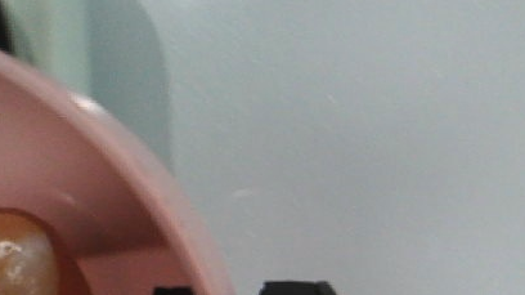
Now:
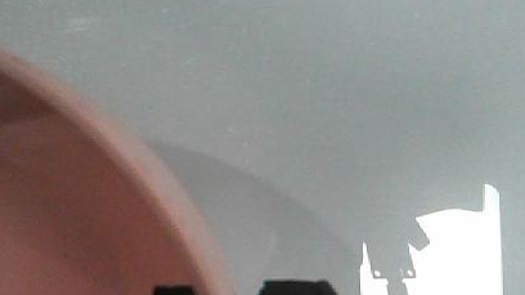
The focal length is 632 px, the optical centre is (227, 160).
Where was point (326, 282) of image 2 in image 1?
on the gripper
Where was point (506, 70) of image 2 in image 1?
out of view
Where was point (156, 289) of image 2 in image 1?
on the gripper
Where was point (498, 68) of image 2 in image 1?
out of view
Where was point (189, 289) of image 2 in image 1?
on the gripper
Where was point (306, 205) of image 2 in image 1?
out of view
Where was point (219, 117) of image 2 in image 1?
out of view
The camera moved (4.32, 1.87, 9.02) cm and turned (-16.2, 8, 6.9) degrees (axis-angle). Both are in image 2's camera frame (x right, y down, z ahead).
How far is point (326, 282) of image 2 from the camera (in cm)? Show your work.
Same point in image 1: it moves with the camera, so can't triangulate
Depth: about 11.0 cm
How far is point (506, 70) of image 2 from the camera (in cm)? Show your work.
Same point in image 1: out of view, so can't triangulate
Depth: about 15.8 cm
